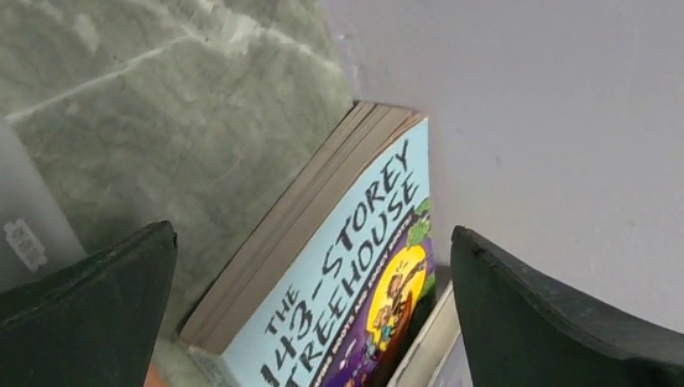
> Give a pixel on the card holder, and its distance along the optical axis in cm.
Not found.
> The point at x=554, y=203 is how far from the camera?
About 24.0 cm.
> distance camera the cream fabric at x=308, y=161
Cream fabric not found.
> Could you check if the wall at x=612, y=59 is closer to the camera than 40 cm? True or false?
True.
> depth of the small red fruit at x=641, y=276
Not visible.
